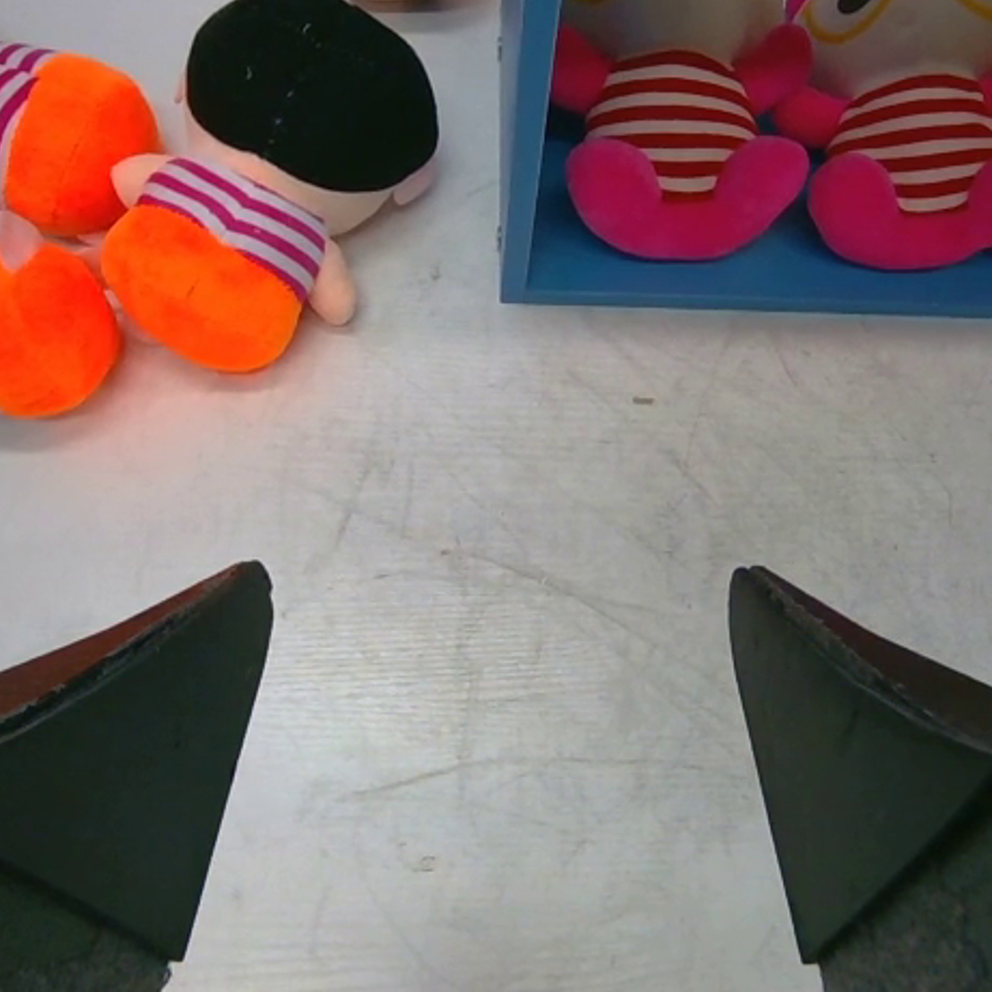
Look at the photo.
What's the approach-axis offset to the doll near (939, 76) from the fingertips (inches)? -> About 12.4 in, forward only.
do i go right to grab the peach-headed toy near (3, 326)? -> no
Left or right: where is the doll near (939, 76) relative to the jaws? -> For the doll near (939, 76), it's right.
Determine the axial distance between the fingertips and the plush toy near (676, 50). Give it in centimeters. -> Close to 31.7 cm.
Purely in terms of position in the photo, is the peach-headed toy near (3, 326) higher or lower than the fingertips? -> In the photo, the peach-headed toy near (3, 326) appears higher than the fingertips.
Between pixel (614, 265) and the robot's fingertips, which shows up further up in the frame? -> In the frame, pixel (614, 265) appears further up.
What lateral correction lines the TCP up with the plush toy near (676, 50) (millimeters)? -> Just about 67 mm to the right.
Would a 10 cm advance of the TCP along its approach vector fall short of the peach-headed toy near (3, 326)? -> yes
